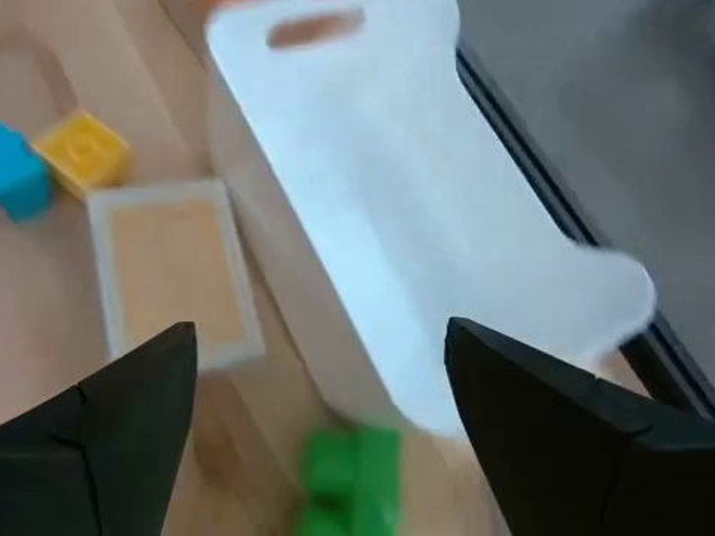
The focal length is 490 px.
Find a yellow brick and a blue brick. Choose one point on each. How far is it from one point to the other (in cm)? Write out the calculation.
Yellow brick: pixel (82, 148), depth ≈ 23.2 cm
Blue brick: pixel (12, 168), depth ≈ 21.0 cm
Difference in the image plane ≈ 2.6 cm
Depth difference = 23.2 - 21.0 = 2.2 cm
Distance = √(difference in the image plane² + depth difference²) = √(2.6² + 2.2²) = 3.4 cm
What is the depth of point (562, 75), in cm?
168.9
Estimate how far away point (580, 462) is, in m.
0.066
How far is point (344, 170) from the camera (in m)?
0.284
